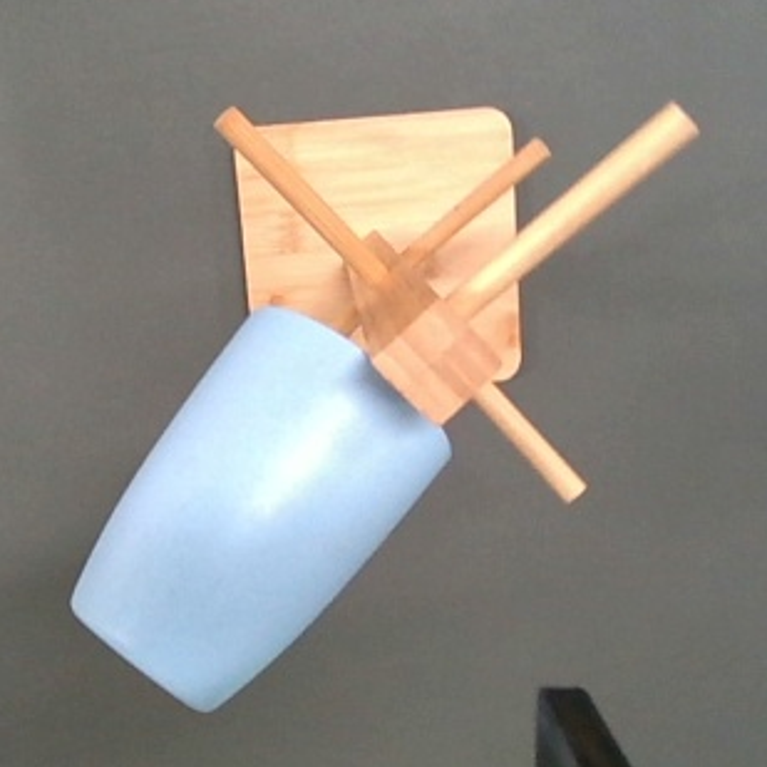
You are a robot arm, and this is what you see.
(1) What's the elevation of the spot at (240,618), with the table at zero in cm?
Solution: 33.9
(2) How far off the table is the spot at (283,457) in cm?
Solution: 33.0
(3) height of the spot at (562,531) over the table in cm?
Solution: 0.0
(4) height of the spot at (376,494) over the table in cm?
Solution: 32.4
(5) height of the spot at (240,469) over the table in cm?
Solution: 33.0
